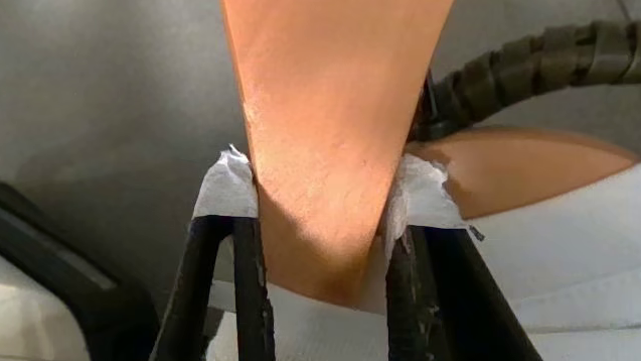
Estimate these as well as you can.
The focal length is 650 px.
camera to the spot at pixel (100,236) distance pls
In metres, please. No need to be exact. 0.56 metres
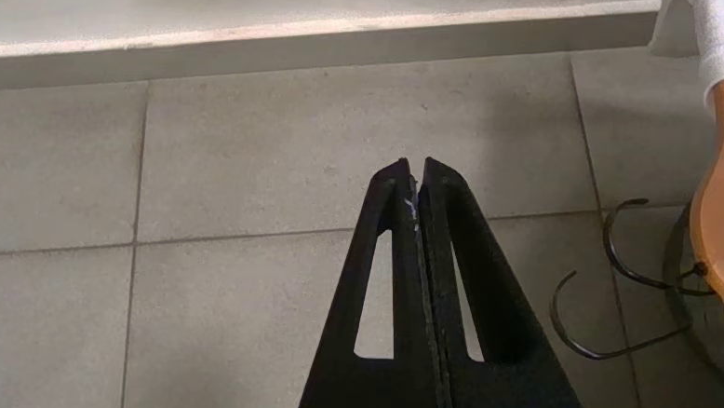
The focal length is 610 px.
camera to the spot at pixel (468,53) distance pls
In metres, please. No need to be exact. 0.81 metres
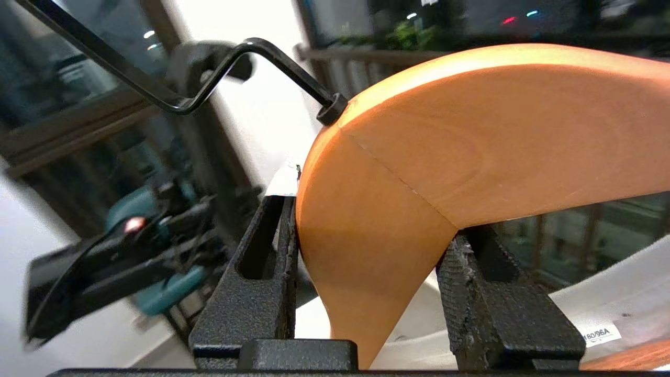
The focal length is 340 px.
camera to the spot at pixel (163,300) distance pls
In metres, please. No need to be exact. 1.19 metres
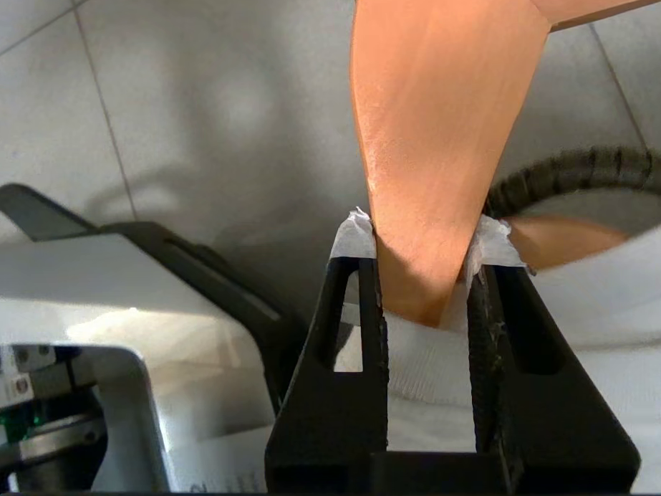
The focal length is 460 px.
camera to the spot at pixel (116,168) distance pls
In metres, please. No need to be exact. 0.73 metres
